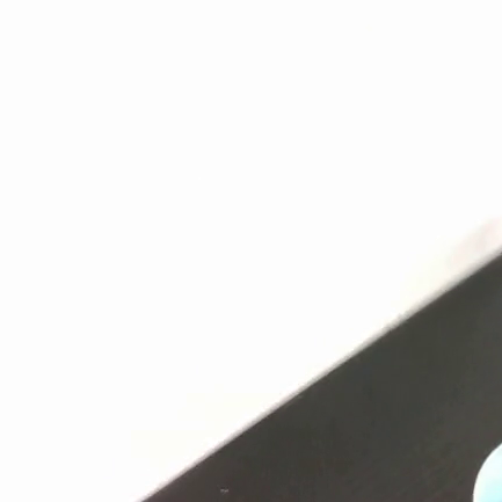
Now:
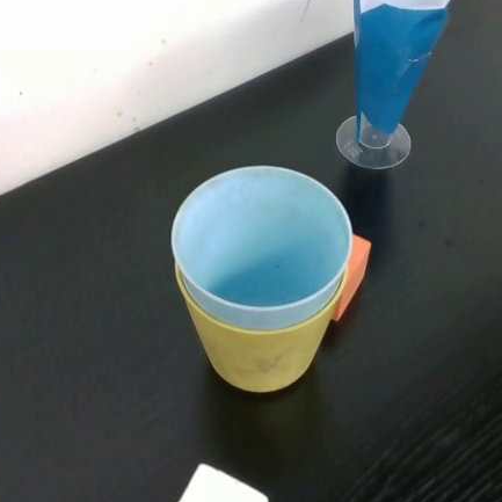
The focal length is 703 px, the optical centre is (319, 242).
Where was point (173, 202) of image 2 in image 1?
[428, 397]
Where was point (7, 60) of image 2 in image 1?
[288, 300]
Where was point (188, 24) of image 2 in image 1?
[431, 232]
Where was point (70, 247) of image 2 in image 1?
[342, 449]
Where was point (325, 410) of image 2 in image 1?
out of view
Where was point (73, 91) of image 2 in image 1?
[337, 307]
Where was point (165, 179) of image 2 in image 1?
[417, 372]
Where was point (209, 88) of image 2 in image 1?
[447, 275]
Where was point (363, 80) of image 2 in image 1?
out of view
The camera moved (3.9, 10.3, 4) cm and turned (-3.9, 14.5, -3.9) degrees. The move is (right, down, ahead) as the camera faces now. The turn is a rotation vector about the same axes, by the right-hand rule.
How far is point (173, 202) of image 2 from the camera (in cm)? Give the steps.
In image 1: (428, 397)
Lens distortion: small
Corrected for the turn = (428, 397) rotated by (3.9, -14.5, 3.9) degrees = (240, 348)
Disparity in y = 348 - 202 = 146 px
Pixels from centre = 348 - 242 = 106 px
Depth = (focal length * move down - pixels from centre * move ahead) / disparity = (703 * 10.3 - 106 * 4) / 146 = (7240.9 - 424) / 146 = 6816.9 / 146 = 46.7 cm
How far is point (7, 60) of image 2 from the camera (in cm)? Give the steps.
In image 1: (288, 300)
Lens distortion: small
Corrected for the turn = (288, 300) rotated by (3.9, -14.5, 3.9) degrees = (102, 245)
Disparity in y = 245 - 60 = 185 px
Pixels from centre = 245 - 242 = 3 px
Depth = (focal length * move down - pixels from centre * move ahead) / disparity = (703 * 10.3 - 3 * 4) / 185 = (7240.9 - 12) / 185 = 7228.9 / 185 = 39.1 cm
